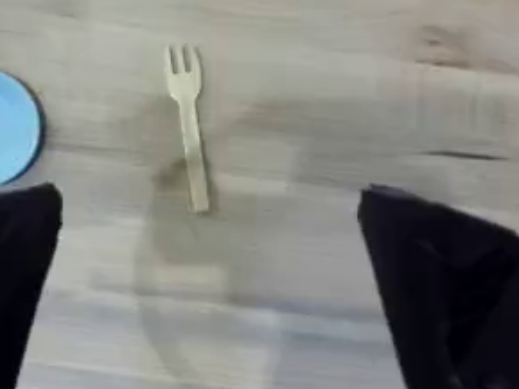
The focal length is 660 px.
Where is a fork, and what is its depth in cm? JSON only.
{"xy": [182, 58], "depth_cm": 44.0}
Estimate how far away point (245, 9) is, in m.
0.442
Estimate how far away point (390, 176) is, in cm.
44.4
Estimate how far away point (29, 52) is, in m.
0.441
